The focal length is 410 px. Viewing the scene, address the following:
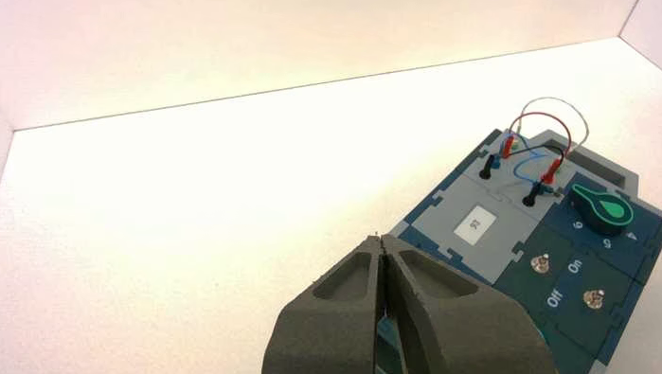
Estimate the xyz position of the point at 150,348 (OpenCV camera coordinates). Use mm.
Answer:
(-187, 168, 436)

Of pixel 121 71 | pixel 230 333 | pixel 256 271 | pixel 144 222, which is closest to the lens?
pixel 230 333

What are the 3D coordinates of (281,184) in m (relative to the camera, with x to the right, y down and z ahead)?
(-0.067, -0.004, 0.572)

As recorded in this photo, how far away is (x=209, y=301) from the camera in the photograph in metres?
0.467

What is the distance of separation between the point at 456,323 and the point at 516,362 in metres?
0.012

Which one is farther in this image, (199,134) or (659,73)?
(659,73)

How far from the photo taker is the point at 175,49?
1.981 feet

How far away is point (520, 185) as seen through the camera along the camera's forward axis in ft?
1.504

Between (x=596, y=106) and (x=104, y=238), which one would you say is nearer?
(x=104, y=238)

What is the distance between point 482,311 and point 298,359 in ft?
0.120

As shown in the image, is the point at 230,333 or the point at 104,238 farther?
the point at 104,238

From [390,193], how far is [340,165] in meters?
0.086

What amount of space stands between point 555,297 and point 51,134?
0.707 m

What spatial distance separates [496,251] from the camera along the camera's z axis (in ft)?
1.327

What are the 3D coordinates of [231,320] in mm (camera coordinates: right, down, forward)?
(-107, 145, 453)

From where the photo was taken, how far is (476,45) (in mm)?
745

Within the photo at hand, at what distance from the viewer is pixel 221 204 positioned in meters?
0.551

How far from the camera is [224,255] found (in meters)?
0.504

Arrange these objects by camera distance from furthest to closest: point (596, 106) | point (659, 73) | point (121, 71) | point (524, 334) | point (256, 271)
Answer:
point (659, 73) → point (596, 106) → point (121, 71) → point (256, 271) → point (524, 334)

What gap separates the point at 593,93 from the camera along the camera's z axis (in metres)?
0.702

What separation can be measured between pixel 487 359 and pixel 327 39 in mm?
644

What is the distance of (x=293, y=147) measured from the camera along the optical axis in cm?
61.8

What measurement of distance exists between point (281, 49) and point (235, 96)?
0.371ft
